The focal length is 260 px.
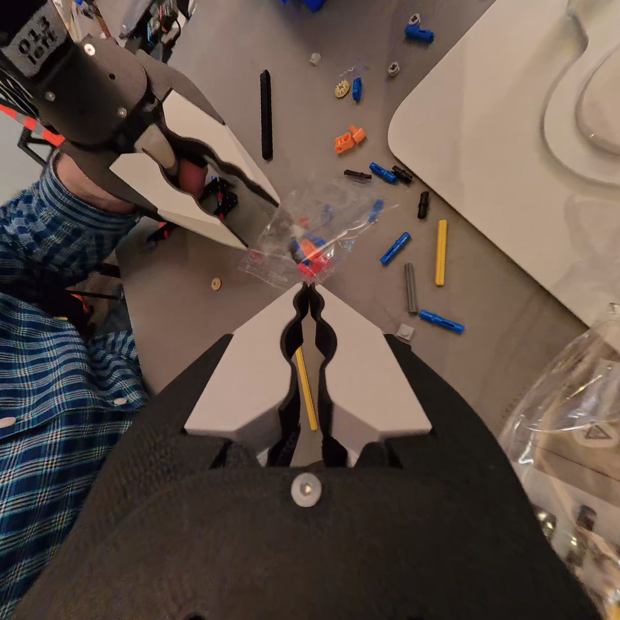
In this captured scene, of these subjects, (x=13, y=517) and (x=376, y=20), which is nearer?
(x=13, y=517)

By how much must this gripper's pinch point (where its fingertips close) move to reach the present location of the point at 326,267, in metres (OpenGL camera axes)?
(0.011, 0.015, -0.032)

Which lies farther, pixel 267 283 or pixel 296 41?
pixel 296 41

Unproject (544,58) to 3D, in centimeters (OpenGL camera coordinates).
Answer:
(12.6, 13.5, -14.0)

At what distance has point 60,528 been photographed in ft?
0.647

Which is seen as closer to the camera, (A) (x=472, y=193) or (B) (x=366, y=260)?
(A) (x=472, y=193)

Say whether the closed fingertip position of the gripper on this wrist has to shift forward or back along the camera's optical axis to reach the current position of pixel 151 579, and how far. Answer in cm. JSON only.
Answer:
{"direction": "back", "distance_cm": 11.3}

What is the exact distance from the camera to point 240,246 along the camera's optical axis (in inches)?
7.91

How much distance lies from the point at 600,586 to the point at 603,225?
5.82 inches

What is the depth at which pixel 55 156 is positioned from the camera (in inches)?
10.01

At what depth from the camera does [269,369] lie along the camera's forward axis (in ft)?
0.264

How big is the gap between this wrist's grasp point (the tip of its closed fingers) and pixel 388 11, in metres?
0.232

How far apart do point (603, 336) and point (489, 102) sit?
140mm

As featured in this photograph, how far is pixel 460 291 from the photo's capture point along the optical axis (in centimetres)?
15.0

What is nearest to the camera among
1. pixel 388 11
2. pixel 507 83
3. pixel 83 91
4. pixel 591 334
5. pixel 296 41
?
pixel 591 334

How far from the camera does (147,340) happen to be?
0.331m

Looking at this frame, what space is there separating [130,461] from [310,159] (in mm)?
240

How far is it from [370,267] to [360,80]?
152 millimetres

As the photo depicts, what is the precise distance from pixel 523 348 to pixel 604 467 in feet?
0.177

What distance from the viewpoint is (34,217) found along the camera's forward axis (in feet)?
0.986

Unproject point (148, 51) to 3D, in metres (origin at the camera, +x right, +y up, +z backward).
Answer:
(-0.307, 0.489, -0.492)

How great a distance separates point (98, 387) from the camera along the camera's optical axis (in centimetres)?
26.6

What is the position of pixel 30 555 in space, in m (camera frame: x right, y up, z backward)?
(-0.192, -0.169, -0.179)

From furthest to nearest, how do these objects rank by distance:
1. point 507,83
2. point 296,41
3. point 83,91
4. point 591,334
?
point 296,41 → point 83,91 → point 507,83 → point 591,334

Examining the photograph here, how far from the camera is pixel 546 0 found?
5.65 inches

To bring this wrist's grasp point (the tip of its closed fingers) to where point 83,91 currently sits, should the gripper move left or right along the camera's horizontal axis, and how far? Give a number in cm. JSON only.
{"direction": "left", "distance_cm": 15.0}
